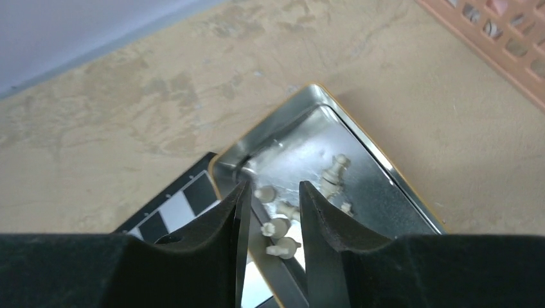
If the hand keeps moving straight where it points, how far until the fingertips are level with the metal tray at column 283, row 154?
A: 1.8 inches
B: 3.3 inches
B
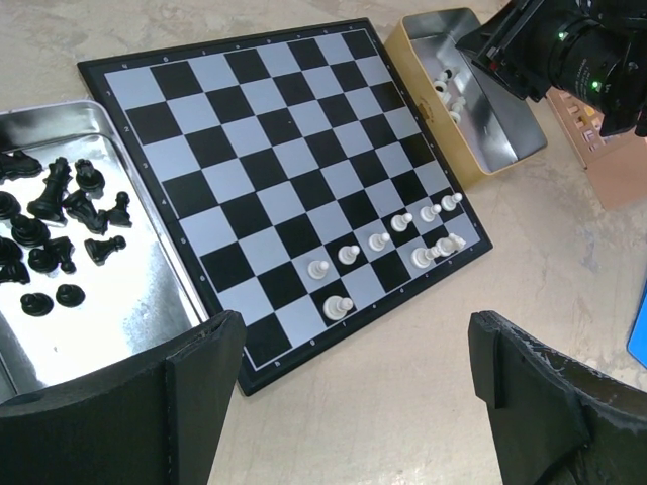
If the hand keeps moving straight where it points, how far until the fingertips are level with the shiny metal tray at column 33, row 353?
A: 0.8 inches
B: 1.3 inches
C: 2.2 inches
C
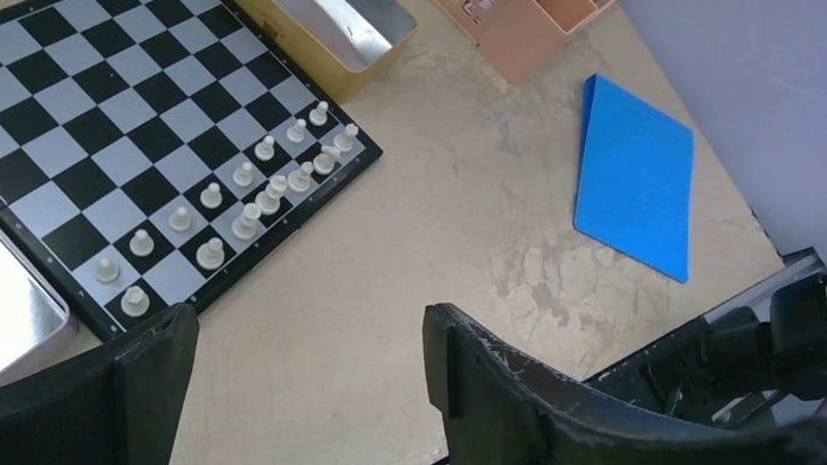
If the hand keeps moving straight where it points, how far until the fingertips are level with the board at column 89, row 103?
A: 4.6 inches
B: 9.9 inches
B
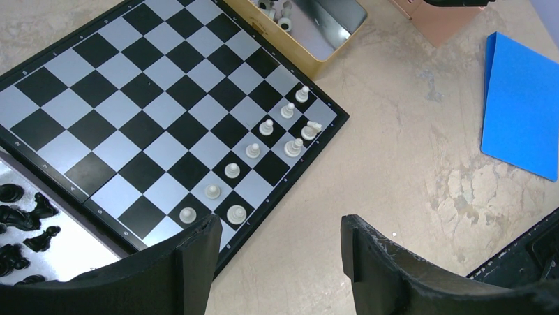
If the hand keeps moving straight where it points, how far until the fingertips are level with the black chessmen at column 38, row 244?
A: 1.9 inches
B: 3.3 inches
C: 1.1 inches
A
